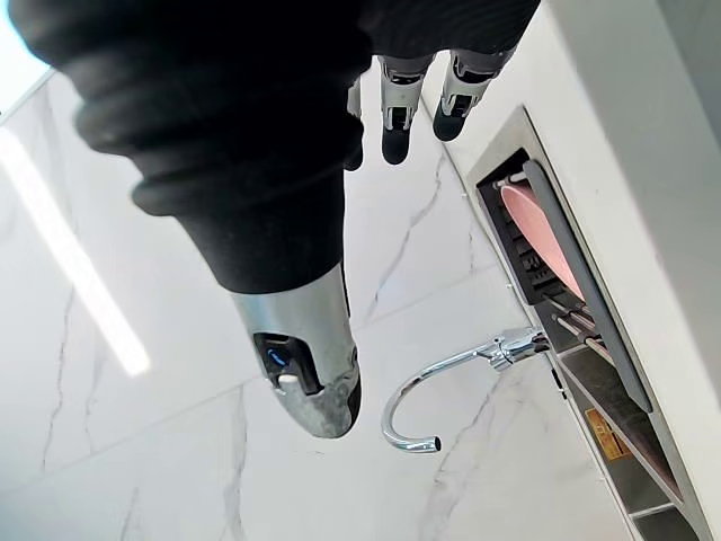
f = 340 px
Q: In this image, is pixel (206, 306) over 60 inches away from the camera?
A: no
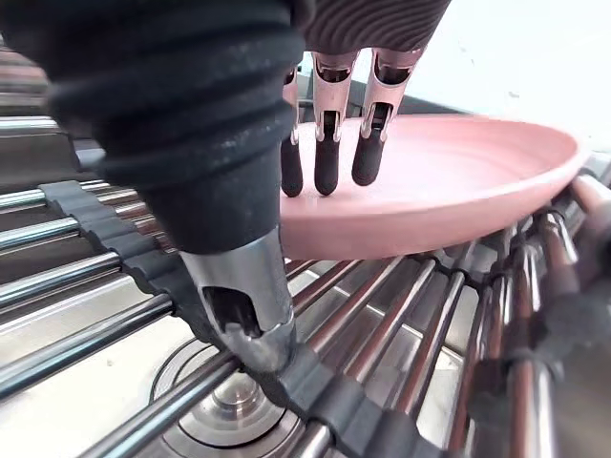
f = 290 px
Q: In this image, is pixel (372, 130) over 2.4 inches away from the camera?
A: yes
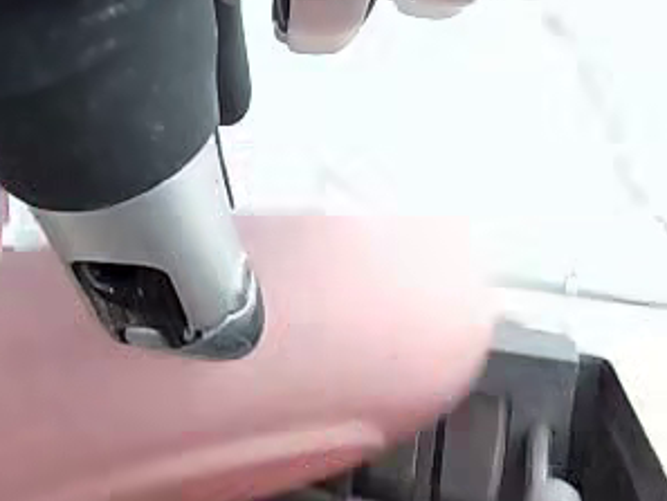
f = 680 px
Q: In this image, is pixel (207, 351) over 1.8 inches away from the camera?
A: yes
